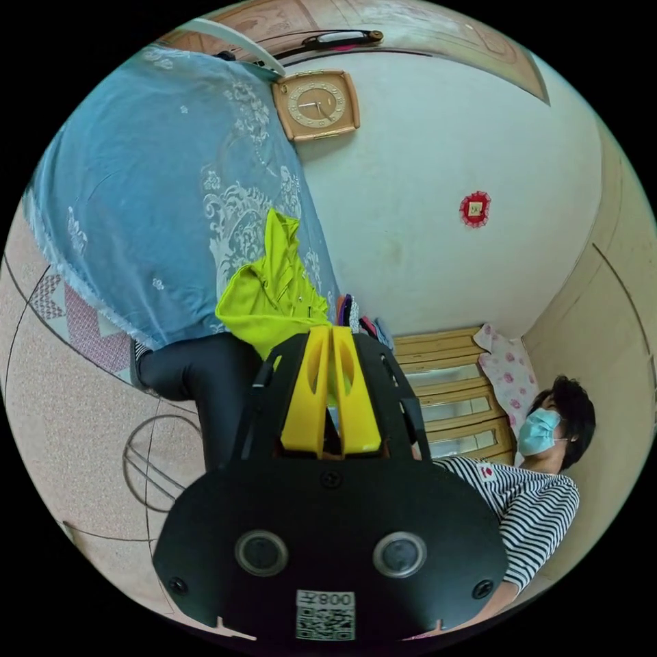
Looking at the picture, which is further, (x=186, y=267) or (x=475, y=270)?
(x=475, y=270)

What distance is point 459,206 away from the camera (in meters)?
1.301

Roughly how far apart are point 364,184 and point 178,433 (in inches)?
88.99

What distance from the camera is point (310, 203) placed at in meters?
1.277

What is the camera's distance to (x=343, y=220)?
5.152 feet

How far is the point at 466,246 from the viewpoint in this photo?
1.635 m

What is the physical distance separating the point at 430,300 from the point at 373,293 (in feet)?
2.717

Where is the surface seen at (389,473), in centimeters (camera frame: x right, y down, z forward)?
(1.8, 4.3, 4.8)

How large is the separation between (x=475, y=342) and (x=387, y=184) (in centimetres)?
270.6

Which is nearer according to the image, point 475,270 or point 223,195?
point 223,195

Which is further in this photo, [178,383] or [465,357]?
[465,357]

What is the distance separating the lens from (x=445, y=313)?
8.439 feet

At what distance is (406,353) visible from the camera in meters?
2.934

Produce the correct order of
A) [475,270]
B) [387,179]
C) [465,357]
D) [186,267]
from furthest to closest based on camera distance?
[465,357] > [475,270] > [387,179] > [186,267]

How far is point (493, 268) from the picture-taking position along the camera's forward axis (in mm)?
1778

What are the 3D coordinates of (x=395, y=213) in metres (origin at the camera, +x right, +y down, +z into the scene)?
(0.576, -1.081, 1.468)

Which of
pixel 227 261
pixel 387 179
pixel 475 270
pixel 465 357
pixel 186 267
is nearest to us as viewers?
pixel 186 267

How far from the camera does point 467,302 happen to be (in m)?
2.315

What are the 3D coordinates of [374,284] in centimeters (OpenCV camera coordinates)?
(50.7, -59.4, 222.2)

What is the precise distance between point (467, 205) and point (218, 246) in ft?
6.640

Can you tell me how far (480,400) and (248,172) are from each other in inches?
135.22

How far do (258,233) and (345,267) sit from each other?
151.0 centimetres

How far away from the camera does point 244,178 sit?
1.691 feet
